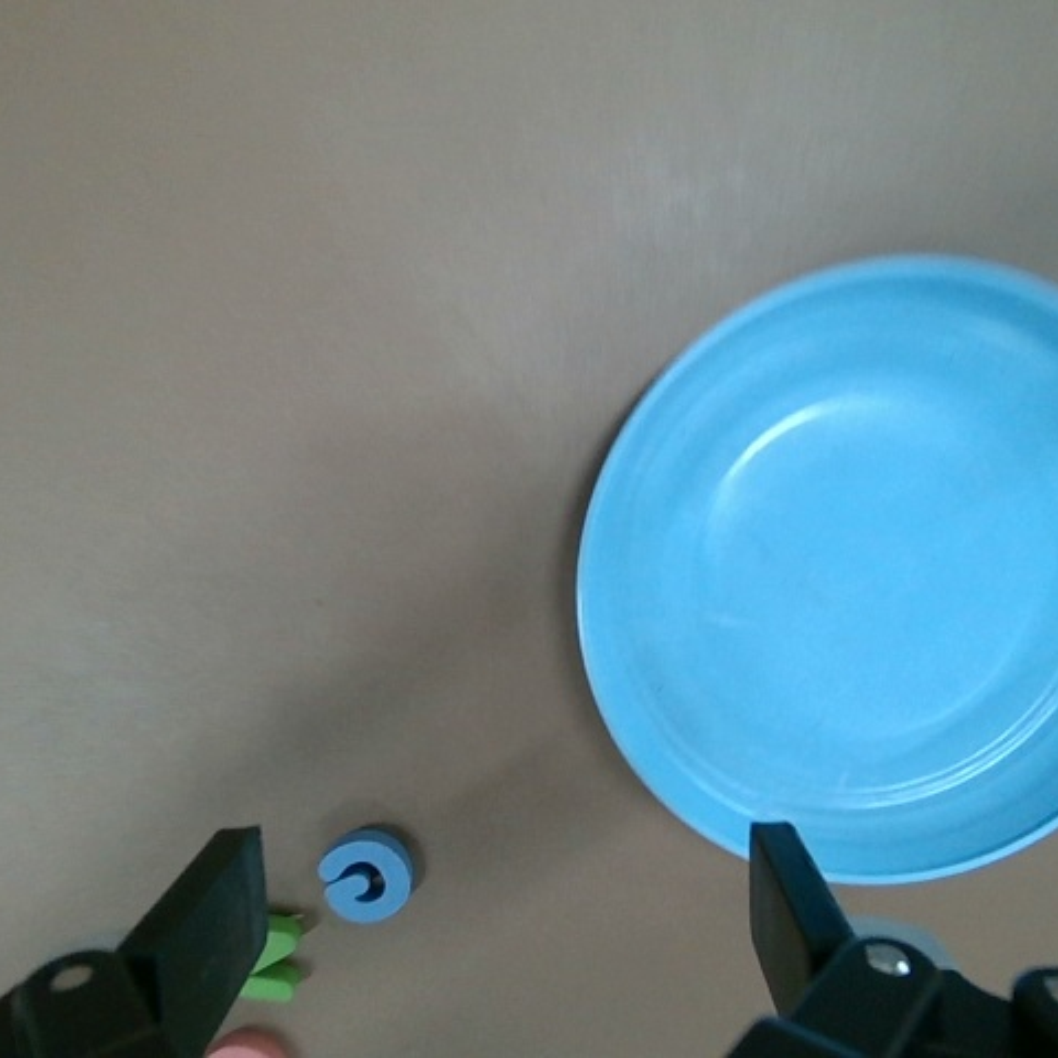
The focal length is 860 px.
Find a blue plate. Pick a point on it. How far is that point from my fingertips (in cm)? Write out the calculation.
Where the fingertips would meet: at (506, 843), depth ≈ 16.4 cm
Blue plate: at (898, 560), depth ≈ 28.0 cm
Ahead = object depth - fingertip depth = 28.0 - 16.4 = 11.6 cm
Right of the fingertips ≈ 12.1 cm
Down from the fingertips ≈ -5.0 cm
Distance = sqrt(ahead^2 + right^2 + down^2) = sqrt(11.6^2 + 12.1^2 + (-5.0)^2) = 17.5 cm
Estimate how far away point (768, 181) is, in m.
0.264
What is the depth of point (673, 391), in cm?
26.3
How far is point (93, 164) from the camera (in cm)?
26.1
